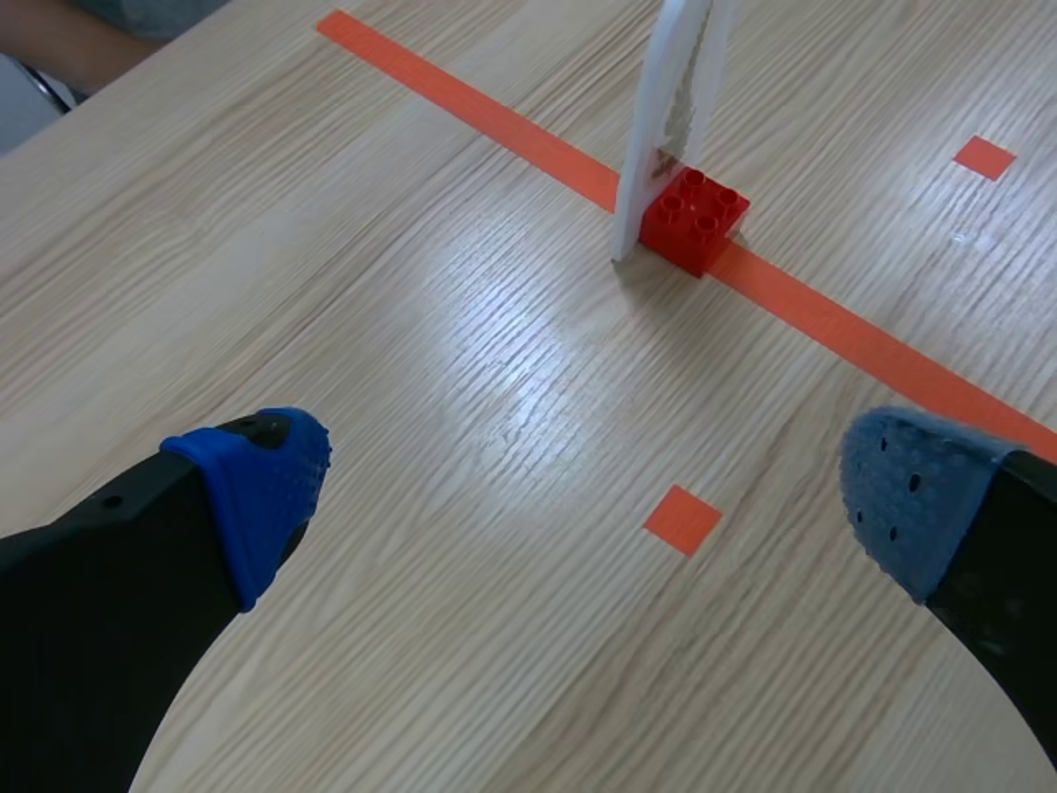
the tape square at x=681, y=517 measured width (cm): 2.0
the tape square at x=681, y=517 z distance from camera (cm): 22.7
